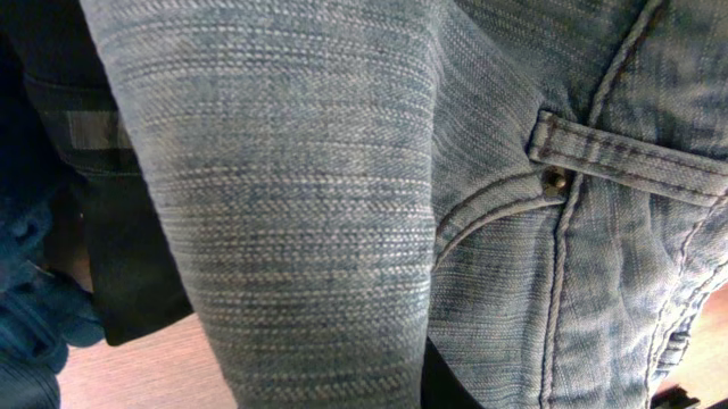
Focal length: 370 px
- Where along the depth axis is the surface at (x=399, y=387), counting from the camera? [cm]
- 6.8 centimetres.
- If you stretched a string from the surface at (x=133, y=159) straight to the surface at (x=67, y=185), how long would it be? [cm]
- 3.3 centimetres.
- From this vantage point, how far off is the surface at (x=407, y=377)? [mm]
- 69 millimetres.
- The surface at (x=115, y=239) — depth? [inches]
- 5.9 inches.
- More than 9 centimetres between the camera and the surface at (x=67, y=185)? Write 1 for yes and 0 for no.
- 1
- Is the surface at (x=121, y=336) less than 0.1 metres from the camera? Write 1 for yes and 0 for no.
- 0
